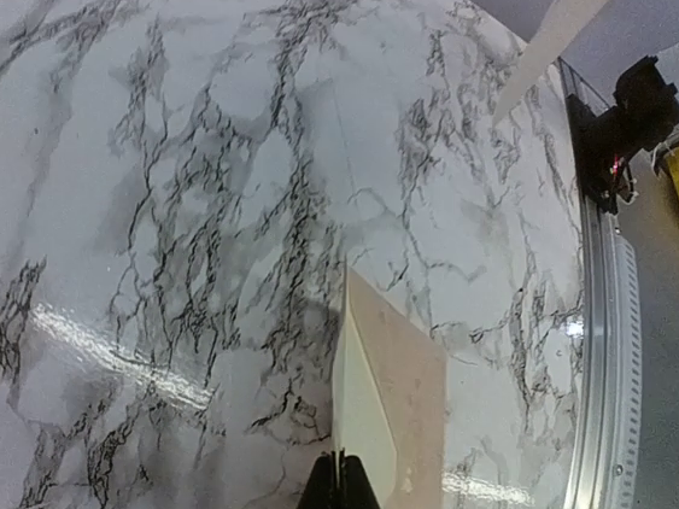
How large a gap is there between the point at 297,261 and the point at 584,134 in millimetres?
438

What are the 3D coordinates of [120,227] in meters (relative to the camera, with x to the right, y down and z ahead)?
(-0.114, -0.014, 0.191)

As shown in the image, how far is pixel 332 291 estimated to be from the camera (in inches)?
9.00

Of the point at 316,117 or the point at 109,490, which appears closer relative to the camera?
the point at 109,490

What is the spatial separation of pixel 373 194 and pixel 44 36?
0.263m

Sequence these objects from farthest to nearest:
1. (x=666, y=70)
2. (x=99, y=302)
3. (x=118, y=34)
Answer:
(x=666, y=70) > (x=118, y=34) > (x=99, y=302)

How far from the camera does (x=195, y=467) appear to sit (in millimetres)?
165

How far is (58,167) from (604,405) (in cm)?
45.2

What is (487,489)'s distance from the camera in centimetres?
22.1

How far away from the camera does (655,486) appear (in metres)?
0.301

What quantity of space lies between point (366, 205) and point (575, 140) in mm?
356

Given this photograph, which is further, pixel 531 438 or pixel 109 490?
pixel 531 438

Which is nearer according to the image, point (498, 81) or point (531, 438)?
point (531, 438)

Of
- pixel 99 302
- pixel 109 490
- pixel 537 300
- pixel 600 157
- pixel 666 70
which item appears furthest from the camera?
pixel 600 157

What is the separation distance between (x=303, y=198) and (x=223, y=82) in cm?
10.1

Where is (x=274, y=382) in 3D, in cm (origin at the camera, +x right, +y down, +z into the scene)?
(-3.3, 6.4, 19.6)

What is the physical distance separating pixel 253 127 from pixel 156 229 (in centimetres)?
9.4

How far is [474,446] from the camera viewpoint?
229mm

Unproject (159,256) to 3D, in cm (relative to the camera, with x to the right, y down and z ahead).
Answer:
(-9.2, 0.1, 19.5)

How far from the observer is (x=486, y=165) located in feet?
1.097

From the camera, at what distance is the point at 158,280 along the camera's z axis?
191 millimetres

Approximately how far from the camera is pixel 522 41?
0.505m

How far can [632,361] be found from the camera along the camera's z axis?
0.343 m
